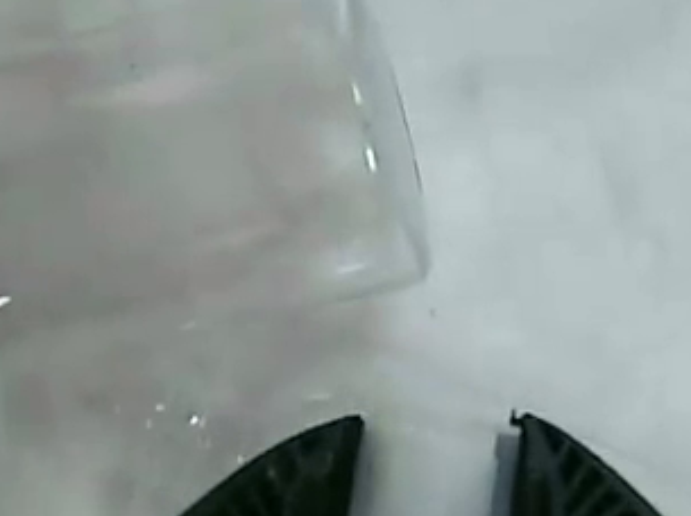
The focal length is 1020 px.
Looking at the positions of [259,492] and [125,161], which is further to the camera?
[125,161]

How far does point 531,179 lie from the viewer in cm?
15.4

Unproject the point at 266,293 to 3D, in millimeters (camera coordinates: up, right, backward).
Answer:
(-5, -12, -160)

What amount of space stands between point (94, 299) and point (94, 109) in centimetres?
2.9

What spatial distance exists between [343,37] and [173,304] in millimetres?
48

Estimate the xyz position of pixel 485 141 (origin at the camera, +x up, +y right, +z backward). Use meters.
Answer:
(0.018, 0.021, -0.154)

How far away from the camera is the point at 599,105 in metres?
0.15

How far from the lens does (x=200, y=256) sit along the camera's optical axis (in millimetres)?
161

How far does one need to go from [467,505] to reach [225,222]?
59 millimetres

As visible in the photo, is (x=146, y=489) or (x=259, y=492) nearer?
(x=259, y=492)

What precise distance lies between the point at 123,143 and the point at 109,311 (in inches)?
1.01

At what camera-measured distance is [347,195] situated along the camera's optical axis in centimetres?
15.7

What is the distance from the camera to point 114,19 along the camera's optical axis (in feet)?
0.53

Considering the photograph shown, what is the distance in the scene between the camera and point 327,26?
0.16m

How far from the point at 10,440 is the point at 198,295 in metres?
0.04

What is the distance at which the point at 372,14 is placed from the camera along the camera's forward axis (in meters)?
0.16

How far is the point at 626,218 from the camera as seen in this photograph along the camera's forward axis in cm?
15.2

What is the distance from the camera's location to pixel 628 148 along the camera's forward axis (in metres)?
0.15

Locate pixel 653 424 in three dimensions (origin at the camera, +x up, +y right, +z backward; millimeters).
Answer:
(-26, 48, -153)

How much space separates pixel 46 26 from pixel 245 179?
0.121ft
